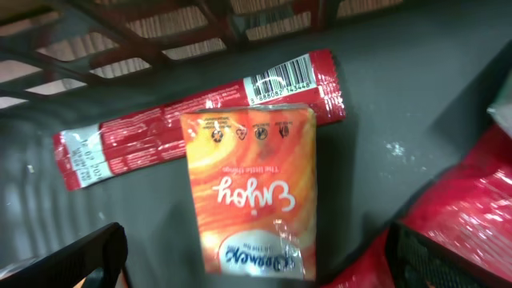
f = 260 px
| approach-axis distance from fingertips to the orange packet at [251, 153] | 1.6 cm |
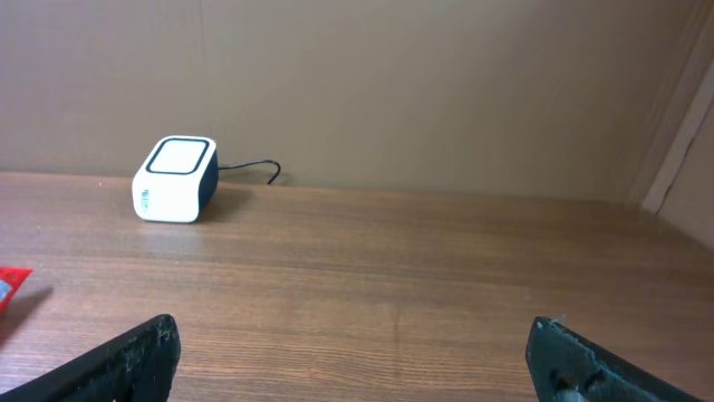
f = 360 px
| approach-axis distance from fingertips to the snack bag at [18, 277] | 20.5 cm |
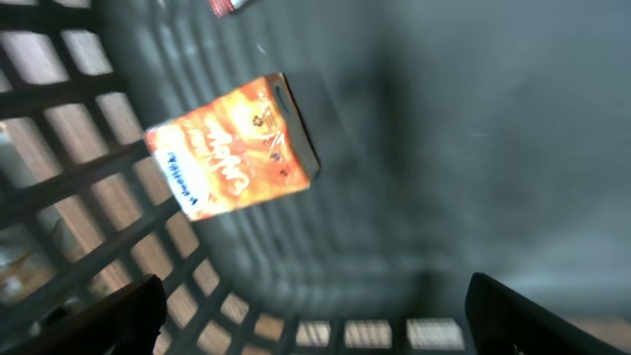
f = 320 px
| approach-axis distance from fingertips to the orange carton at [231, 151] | 6.9 cm |
